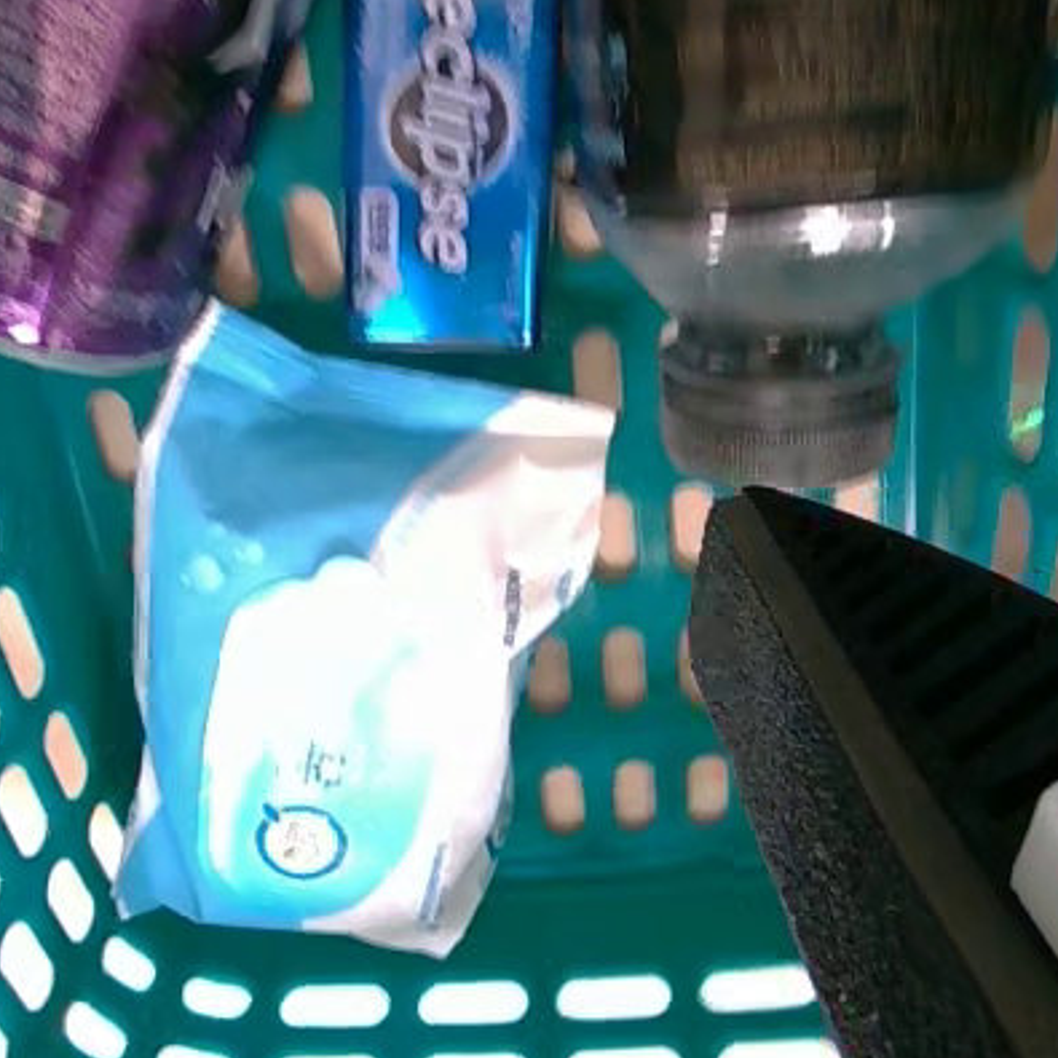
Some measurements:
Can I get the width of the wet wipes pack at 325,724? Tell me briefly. The wet wipes pack at 325,724 is roughly 7.4 centimetres across.
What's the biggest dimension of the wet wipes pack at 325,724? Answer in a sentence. The real-world length of the wet wipes pack at 325,724 comes to approximately 11.9 centimetres.
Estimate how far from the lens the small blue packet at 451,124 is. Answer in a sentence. The photo places the small blue packet at 451,124 at a depth of 18.5 centimetres.
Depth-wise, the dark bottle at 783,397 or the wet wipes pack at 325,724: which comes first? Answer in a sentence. Comparing the dark bottle at 783,397 with the wet wipes pack at 325,724, the nearer to the camera is the dark bottle.
